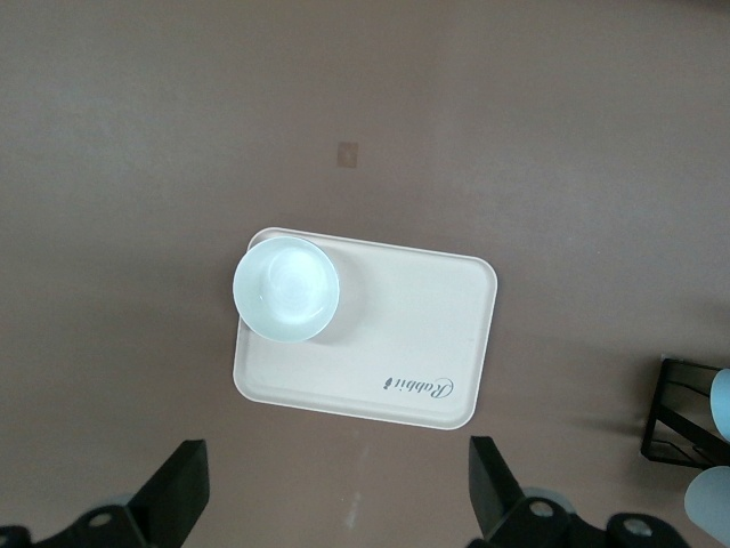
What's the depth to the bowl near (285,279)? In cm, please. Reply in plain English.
From where the picture was taken, the bowl near (285,279) is about 53.0 cm away.
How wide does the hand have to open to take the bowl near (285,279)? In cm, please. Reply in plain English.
The estimated width of the bowl near (285,279) is 11.9 cm.
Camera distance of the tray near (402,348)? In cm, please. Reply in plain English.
The z-distance from the camera to the tray near (402,348) is 55.2 cm.
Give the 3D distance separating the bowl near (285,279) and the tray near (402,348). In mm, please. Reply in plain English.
Measured point to point, the bowl near (285,279) and the tray near (402,348) are 167 mm apart.
